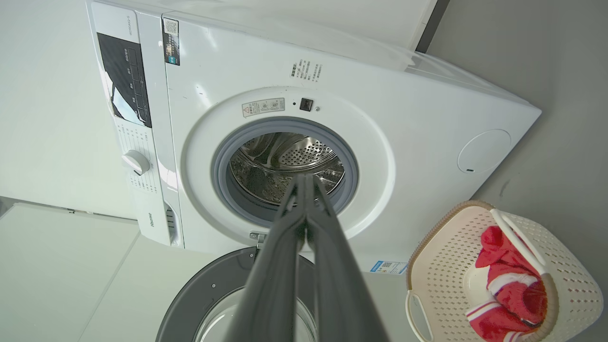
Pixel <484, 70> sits 63.0 cm from the camera.
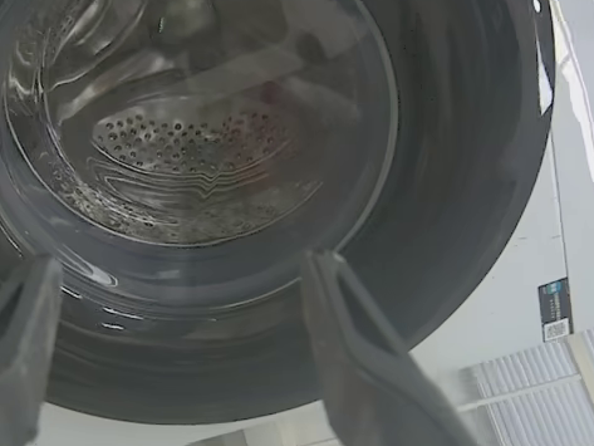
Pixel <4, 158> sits 46.0 cm from the camera.
